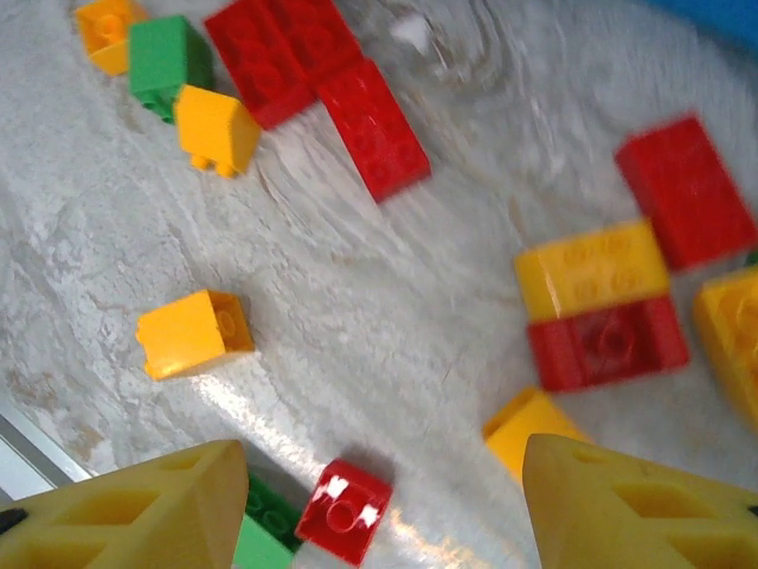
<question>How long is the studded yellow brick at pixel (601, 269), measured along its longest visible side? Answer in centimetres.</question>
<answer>6.1 centimetres</answer>
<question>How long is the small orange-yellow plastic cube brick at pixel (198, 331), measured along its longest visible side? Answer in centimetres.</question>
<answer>4.8 centimetres</answer>
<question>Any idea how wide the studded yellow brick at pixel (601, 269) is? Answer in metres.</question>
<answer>0.032 metres</answer>
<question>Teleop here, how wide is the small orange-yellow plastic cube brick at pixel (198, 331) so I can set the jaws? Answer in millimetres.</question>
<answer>34 millimetres</answer>
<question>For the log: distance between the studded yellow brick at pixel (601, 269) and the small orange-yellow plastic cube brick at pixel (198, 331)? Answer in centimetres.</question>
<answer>18.0 centimetres</answer>
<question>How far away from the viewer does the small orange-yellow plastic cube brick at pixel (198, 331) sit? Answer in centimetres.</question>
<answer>21.0 centimetres</answer>
